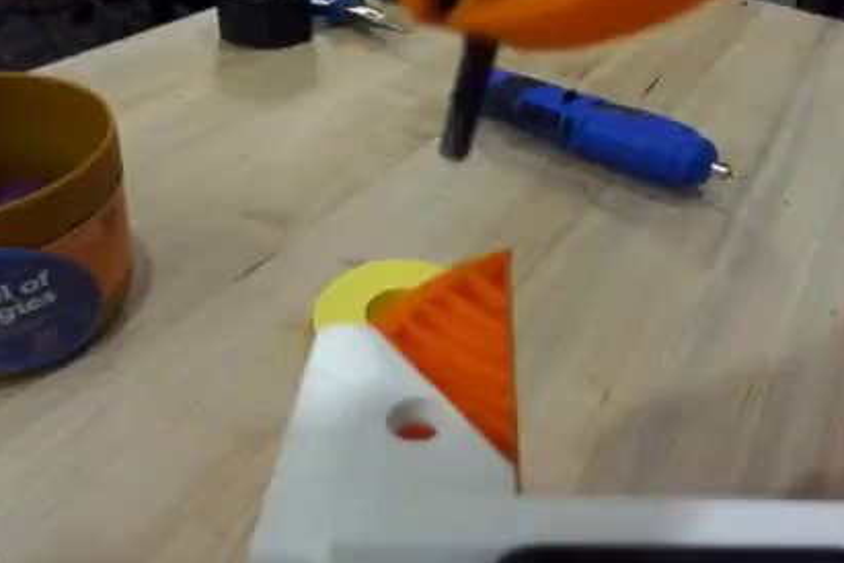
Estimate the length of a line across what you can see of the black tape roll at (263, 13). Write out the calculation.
Physical size ≈ 7.8 cm
Edge pixels: (218, 8), (309, 8)
Size in the image = 309 − 218 = 91 px
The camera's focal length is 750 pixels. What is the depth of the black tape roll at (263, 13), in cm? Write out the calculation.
Distance from the camera = focal length × physical size ÷ size in the image = 750 × 7.8 ÷ 91 = 64.3 cm
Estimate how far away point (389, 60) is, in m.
0.686
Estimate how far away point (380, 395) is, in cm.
13.9
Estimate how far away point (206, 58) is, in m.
0.649
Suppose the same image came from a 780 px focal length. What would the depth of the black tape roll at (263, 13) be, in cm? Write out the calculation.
Distance from the camera = focal length × physical size ÷ size in the image = 780 × 7.8 ÷ 91 = 66.9 cm
